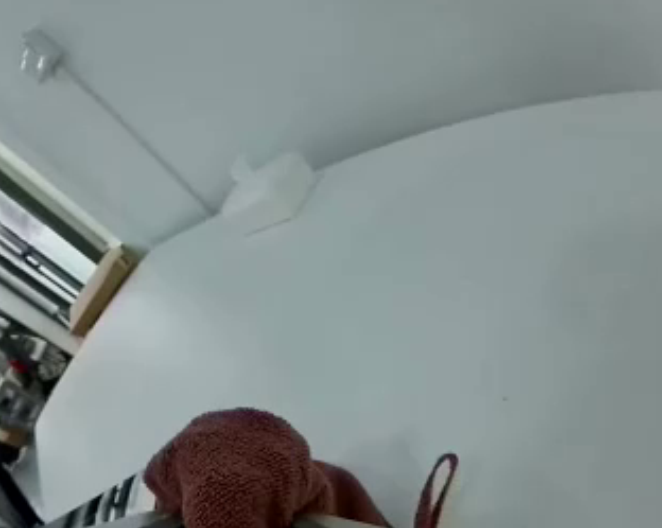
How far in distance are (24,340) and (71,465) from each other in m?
3.952

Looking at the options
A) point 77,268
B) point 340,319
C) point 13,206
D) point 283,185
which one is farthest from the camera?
point 77,268

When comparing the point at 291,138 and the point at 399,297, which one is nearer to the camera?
the point at 399,297

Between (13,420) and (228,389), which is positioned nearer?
(228,389)

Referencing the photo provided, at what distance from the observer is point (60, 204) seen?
4.596 ft

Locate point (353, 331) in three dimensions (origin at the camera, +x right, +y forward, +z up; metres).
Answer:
(0.016, 0.217, -0.045)

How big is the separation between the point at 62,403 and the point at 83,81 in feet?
2.192

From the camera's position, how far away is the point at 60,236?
1.430m

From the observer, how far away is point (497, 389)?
14.4 cm

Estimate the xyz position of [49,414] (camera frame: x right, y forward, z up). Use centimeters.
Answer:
(-60.3, 46.4, -30.0)

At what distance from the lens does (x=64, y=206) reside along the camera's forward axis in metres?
1.402

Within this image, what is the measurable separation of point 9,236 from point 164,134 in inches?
89.51

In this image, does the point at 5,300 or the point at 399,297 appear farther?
the point at 5,300

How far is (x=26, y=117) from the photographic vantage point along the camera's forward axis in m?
0.571

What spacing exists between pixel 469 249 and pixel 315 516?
19.0 cm

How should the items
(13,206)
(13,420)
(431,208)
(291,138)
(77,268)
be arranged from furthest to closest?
(13,420)
(77,268)
(13,206)
(291,138)
(431,208)

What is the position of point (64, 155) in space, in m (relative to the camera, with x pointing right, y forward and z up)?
(-0.639, 0.653, 0.325)

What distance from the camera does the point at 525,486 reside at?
10.7cm

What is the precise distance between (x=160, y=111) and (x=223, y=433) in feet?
2.082

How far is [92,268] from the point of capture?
1763 millimetres

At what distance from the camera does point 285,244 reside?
36.1cm

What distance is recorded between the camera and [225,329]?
303 mm

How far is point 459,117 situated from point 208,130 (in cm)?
39.6
